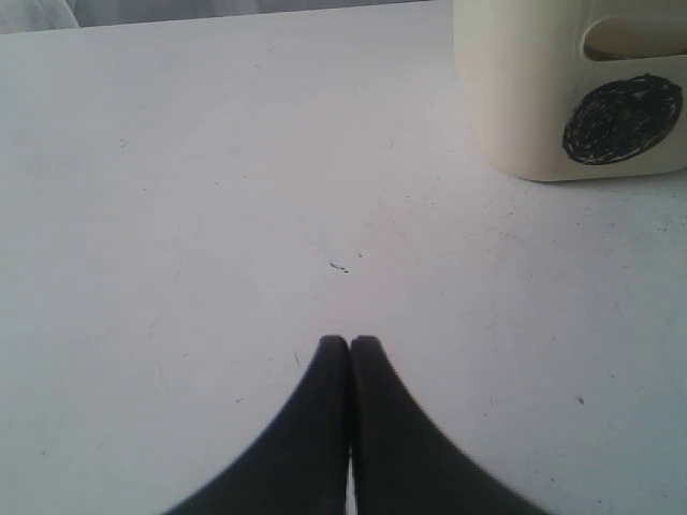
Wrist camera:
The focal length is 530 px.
**Question:** Need the farther of the surface at (x=170, y=118) and the surface at (x=616, y=140) from the camera.
**Answer:** Checking the surface at (x=170, y=118) against the surface at (x=616, y=140), the farther from the camera turns out to be the surface at (x=170, y=118).

**Question:** With the surface at (x=330, y=466) as zero, what's the depth of the surface at (x=603, y=388)? A rough figure will do.
**Answer:** The surface at (x=603, y=388) is farther from the camera than the surface at (x=330, y=466) by 18 centimetres.

**Question:** Give me the depth of the surface at (x=476, y=432). A rough figure will do.
**Answer:** Relative to the camera, the surface at (x=476, y=432) sits at a depth of 24 centimetres.

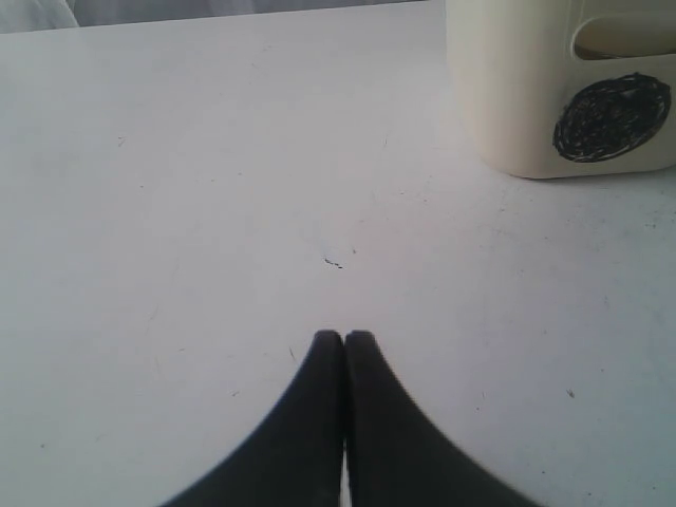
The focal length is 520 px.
**Question:** Need the farther of the surface at (x=32, y=310) and the surface at (x=72, y=386) from the camera.
**Answer:** Checking the surface at (x=32, y=310) against the surface at (x=72, y=386), the farther from the camera turns out to be the surface at (x=32, y=310).

**Question:** Give me the depth of the surface at (x=419, y=208). A rough figure will do.
**Answer:** Relative to the camera, the surface at (x=419, y=208) sits at a depth of 35 centimetres.

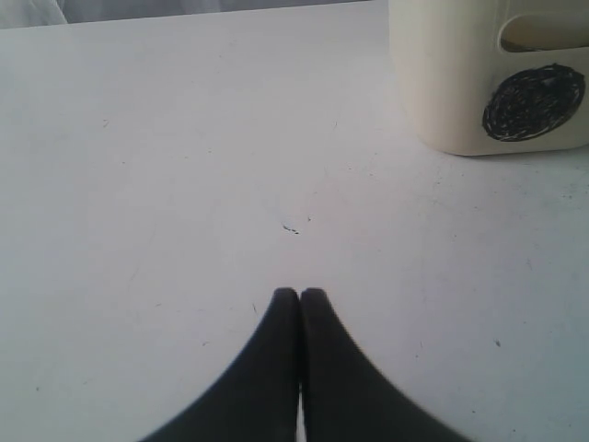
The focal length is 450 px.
**Question:** Need the farther of the surface at (x=271, y=237) and the surface at (x=531, y=307) from the camera.
**Answer:** Checking the surface at (x=271, y=237) against the surface at (x=531, y=307), the farther from the camera turns out to be the surface at (x=271, y=237).

**Question:** Give me the depth of the surface at (x=398, y=300). A rough figure will do.
**Answer:** Relative to the camera, the surface at (x=398, y=300) sits at a depth of 28 centimetres.

